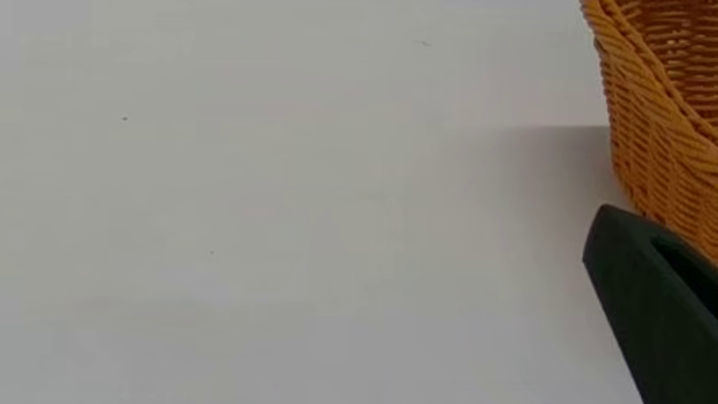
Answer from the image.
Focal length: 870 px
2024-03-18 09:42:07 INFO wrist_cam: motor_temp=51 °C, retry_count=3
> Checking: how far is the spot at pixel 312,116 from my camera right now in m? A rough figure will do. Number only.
0.53
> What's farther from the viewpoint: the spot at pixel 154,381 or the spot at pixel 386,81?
spot at pixel 386,81
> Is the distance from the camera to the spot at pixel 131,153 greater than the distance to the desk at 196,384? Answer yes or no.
yes
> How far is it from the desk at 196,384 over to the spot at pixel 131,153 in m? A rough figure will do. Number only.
0.18
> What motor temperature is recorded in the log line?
The recorded motor temperature is 51 °C.
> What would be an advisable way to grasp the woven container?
Gently, by its rim.
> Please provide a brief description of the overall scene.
The view shows a largely empty, pale surface with a few tiny dark specks. A woven item and a dark, angular part, which is probably the gripper, are partly visible along the right side.
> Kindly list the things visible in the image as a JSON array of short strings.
["white surface", "orange-brown wicker basket", "dark gripper finger"]
